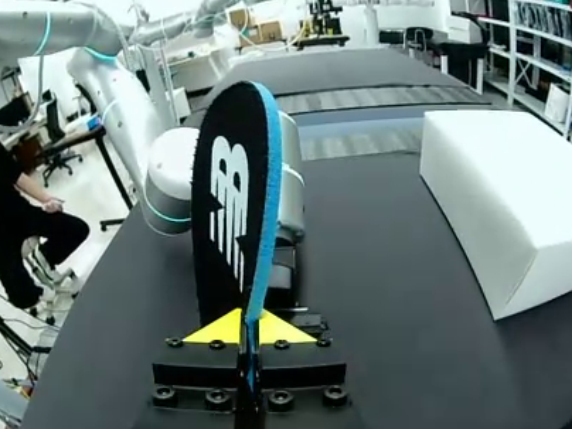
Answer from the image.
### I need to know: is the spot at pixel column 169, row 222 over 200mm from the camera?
Yep

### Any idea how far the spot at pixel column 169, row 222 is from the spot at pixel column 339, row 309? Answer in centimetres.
It's about 27cm.

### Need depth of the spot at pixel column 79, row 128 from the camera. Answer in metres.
Close to 1.49m.

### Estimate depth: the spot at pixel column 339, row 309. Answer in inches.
It's about 15in away.

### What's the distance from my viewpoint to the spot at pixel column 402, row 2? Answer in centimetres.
About 279cm from the camera.

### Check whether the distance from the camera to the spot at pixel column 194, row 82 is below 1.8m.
Nope

